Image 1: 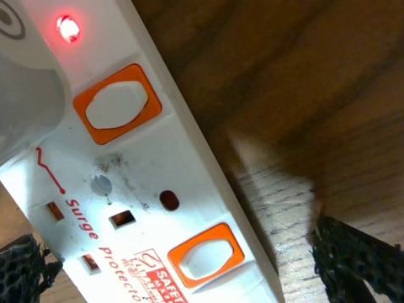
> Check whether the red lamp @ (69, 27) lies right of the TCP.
no
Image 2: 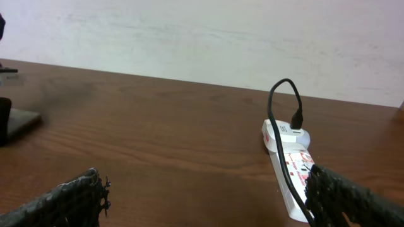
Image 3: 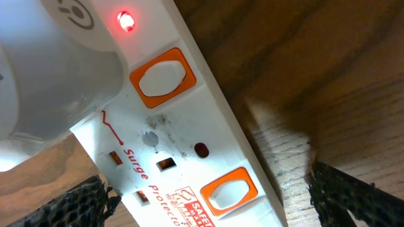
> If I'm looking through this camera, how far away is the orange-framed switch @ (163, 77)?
I'd say 7.4 centimeters.
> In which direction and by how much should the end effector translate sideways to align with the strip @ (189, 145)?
Best guess: 0.4 centimeters to the left.
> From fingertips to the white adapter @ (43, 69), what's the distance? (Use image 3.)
I estimate 7.5 centimeters.
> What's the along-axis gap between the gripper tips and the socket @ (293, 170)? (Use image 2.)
The socket @ (293, 170) is 16.0 centimeters ahead.
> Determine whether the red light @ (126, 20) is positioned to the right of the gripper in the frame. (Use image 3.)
no
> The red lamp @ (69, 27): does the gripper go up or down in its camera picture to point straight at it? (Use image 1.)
I'd say up.
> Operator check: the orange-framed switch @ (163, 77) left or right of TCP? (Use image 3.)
Left.
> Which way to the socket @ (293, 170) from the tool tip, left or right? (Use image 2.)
right
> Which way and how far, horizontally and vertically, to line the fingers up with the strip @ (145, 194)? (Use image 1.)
Translate 0.6 centimeters to the left and 2.7 centimeters up.
